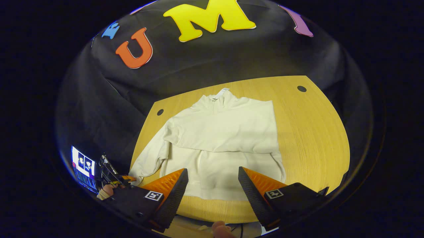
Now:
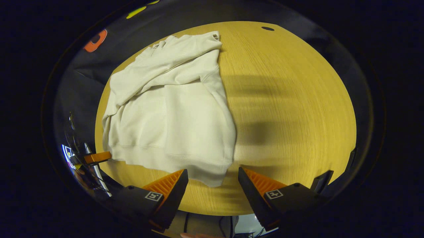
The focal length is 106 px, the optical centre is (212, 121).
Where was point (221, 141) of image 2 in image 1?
hidden
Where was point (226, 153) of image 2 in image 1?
hidden
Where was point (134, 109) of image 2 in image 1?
[214, 163]
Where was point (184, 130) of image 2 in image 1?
hidden
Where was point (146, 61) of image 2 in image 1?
[212, 117]
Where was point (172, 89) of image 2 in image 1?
[252, 156]
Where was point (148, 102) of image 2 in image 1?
[230, 161]
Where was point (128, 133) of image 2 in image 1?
[209, 180]
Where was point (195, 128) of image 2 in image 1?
hidden
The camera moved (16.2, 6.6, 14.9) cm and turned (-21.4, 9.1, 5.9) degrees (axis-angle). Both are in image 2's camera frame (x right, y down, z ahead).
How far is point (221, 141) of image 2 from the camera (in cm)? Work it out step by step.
Same point in image 1: hidden, so can't triangulate
Depth by eye ≈ 15.8 cm
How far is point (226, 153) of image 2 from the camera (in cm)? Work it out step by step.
Same point in image 1: hidden, so can't triangulate
Depth by eye ≈ 15.3 cm
